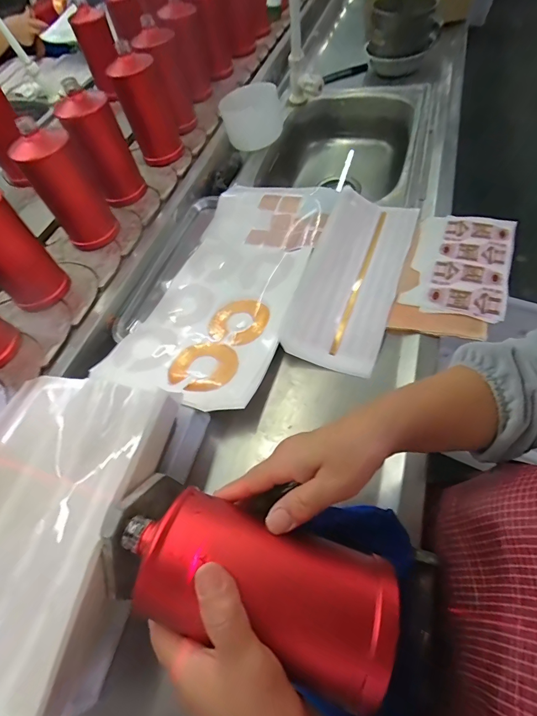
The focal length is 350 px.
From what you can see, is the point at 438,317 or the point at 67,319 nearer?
the point at 438,317

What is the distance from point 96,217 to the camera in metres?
0.61

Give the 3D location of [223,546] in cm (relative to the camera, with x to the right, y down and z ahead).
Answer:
(-3.1, 13.1, 24.7)

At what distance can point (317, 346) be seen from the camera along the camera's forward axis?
1.537 ft

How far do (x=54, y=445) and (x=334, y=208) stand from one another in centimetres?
51.6

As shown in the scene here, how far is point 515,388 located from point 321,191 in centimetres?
48.0

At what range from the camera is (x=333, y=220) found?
567mm

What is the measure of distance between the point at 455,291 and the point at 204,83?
2.709 feet

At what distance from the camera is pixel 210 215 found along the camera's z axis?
0.67 m

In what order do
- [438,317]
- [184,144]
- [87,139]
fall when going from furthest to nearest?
1. [184,144]
2. [87,139]
3. [438,317]

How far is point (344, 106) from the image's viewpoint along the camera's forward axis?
87.5 cm

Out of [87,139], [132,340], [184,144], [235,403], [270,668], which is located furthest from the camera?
[184,144]

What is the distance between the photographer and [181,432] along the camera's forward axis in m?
0.39

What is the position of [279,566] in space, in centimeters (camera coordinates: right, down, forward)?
(0.8, 14.3, 24.3)

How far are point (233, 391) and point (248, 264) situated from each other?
24.3 cm

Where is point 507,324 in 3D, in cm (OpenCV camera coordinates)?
(63.9, -9.1, 94.5)

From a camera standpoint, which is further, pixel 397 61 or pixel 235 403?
pixel 397 61

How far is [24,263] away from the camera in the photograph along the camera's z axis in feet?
1.68

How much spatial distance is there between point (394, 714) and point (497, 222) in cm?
59.3

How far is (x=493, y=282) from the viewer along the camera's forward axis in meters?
0.48

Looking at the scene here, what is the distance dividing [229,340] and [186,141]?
0.56m

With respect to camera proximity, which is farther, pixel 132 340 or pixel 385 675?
pixel 132 340

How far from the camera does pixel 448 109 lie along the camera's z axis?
721 millimetres
